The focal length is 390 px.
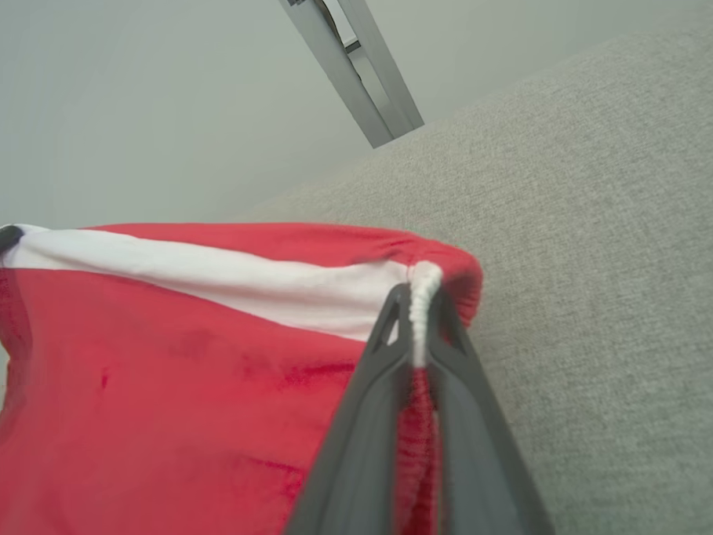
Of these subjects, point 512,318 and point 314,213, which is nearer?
point 512,318

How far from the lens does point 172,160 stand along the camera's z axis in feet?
2.33

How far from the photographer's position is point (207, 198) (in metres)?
0.76

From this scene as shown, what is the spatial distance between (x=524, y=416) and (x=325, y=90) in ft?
1.91

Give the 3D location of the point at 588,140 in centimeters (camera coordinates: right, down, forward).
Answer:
(11.2, -6.1, 17.3)

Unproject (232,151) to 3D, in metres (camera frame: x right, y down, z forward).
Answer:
(-0.209, -0.199, 0.683)

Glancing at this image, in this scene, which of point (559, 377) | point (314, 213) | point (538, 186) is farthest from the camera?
point (314, 213)

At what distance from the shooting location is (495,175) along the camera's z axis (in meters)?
0.19

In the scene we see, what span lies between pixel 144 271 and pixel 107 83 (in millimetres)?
582

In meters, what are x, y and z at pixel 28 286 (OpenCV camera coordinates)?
(-0.202, 0.012, 0.257)

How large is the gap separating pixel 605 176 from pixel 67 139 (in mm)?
837

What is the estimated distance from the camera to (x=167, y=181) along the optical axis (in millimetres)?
743

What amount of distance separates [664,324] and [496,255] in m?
0.07

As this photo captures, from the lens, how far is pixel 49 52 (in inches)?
23.88

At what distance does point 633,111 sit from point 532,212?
7.8cm

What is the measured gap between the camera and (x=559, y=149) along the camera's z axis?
18.0 centimetres

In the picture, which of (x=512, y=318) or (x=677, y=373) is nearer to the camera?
(x=677, y=373)

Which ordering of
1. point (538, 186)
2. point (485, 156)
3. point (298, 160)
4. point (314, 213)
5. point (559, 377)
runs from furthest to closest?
1. point (298, 160)
2. point (314, 213)
3. point (485, 156)
4. point (538, 186)
5. point (559, 377)

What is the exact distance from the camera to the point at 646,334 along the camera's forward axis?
0.341 ft

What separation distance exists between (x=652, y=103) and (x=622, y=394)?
152 millimetres

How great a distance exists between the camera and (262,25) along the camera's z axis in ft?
1.77

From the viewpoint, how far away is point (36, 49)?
0.61 meters

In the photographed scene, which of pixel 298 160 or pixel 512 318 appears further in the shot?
pixel 298 160
